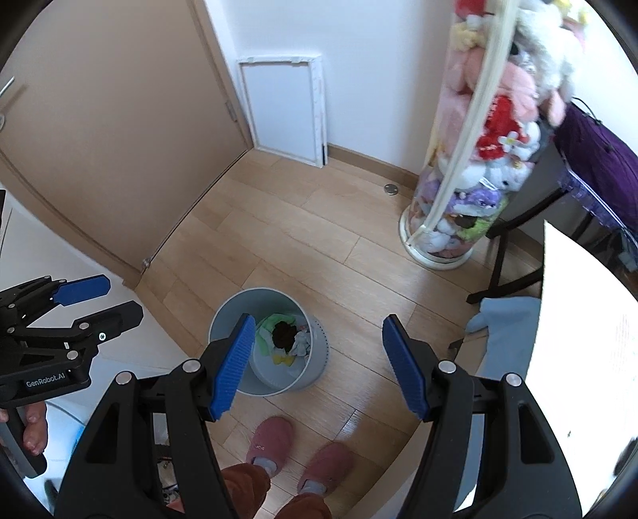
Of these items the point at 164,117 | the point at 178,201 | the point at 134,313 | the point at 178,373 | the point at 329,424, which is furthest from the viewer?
the point at 178,201

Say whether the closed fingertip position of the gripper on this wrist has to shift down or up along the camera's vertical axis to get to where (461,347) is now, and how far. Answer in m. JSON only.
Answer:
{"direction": "down", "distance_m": 0.187}

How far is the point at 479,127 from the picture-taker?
1.029 feet

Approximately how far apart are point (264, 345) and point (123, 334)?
16.33 inches

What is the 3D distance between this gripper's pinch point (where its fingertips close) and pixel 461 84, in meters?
0.468

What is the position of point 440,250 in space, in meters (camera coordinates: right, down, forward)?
(0.369, -0.019, 0.682)

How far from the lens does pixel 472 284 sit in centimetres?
70.0

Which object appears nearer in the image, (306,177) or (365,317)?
(365,317)

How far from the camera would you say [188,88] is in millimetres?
643

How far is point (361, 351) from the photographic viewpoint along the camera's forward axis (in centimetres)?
66.2

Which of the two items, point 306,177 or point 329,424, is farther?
point 306,177

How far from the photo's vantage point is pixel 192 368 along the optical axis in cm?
7.0

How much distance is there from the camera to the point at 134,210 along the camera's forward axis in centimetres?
71.8

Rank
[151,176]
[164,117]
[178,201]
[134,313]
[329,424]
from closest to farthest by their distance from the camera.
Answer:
[134,313], [329,424], [164,117], [151,176], [178,201]

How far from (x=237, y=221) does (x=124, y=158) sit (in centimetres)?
51.3

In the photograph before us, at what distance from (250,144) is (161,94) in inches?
21.66

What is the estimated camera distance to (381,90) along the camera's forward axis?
24.35 inches

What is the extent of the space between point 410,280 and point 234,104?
992mm

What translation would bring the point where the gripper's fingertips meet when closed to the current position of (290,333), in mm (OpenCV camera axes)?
(-82, 180, 535)

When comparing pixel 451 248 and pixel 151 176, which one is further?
pixel 151 176

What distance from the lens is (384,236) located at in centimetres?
81.4

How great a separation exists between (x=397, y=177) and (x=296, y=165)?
17.00 inches

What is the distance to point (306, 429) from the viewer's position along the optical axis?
0.573m

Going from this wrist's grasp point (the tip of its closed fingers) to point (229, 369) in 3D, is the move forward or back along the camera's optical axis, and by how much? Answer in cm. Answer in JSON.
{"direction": "back", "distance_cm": 5.0}

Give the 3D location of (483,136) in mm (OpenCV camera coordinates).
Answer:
(292, -213, 324)

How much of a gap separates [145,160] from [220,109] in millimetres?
378

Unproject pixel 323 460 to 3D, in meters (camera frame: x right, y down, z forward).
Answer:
(0.015, 0.576, 0.515)
